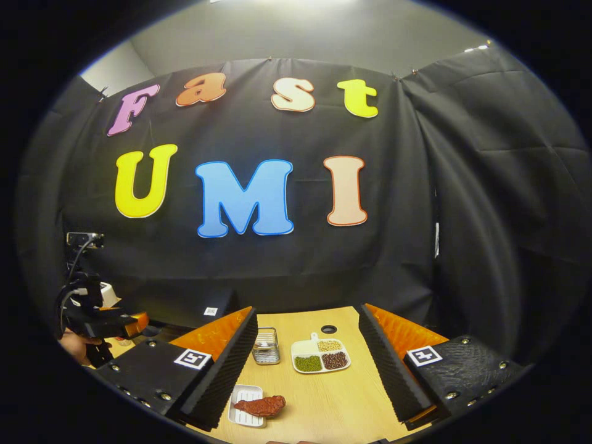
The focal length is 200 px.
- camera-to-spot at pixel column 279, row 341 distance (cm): 51
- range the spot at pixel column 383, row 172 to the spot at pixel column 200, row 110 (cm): 81
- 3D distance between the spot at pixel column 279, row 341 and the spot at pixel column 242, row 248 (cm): 38
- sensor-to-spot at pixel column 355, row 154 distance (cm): 72
